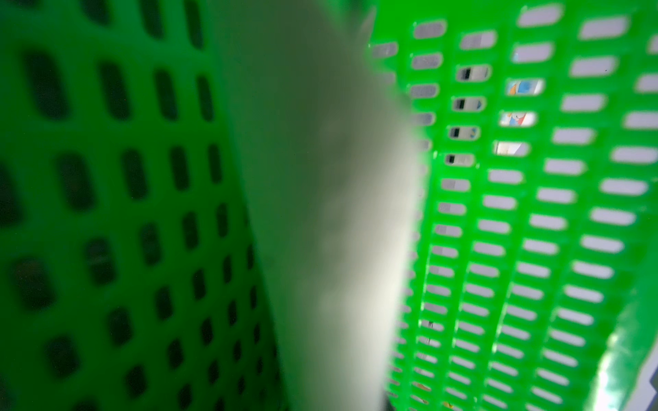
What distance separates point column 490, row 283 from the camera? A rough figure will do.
0.07 m.
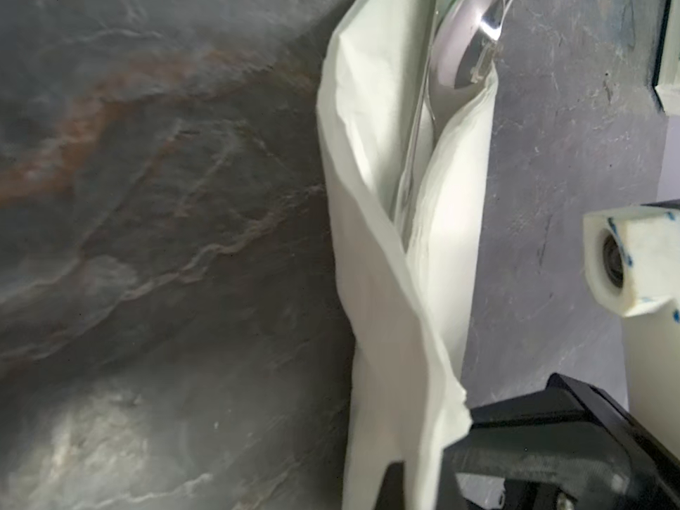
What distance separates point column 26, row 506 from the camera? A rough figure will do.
0.10 m.
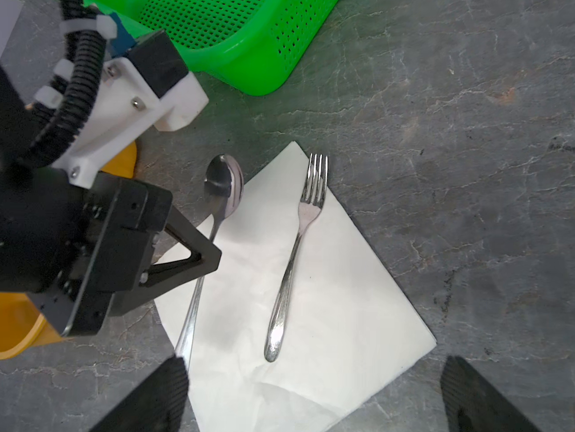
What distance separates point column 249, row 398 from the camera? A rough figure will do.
0.25 m.
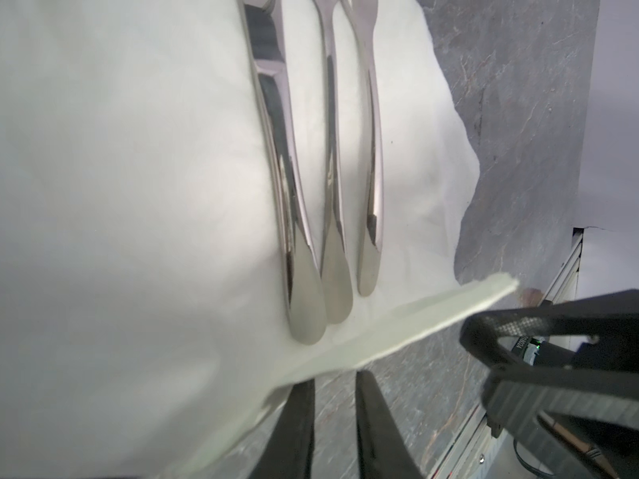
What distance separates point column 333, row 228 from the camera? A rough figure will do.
0.11 m.
